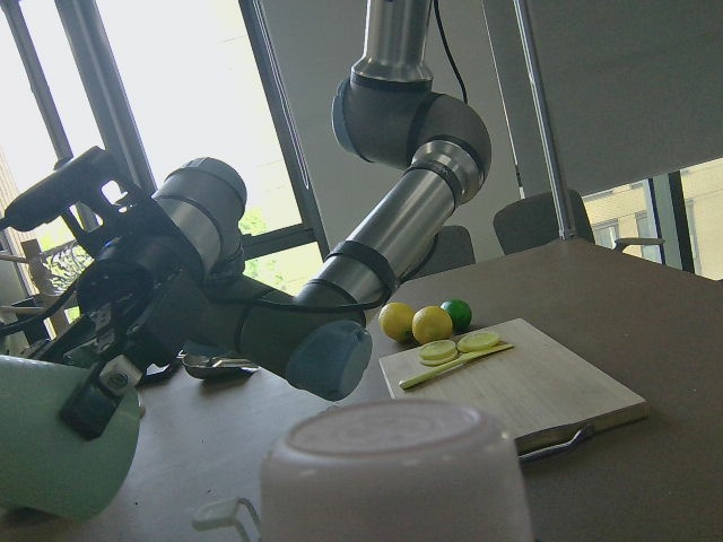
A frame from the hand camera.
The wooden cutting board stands 16 mm high.
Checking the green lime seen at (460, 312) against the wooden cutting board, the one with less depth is the wooden cutting board.
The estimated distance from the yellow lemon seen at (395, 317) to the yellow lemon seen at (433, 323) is 97 mm.
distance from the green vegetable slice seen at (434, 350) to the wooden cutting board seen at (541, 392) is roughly 208 mm
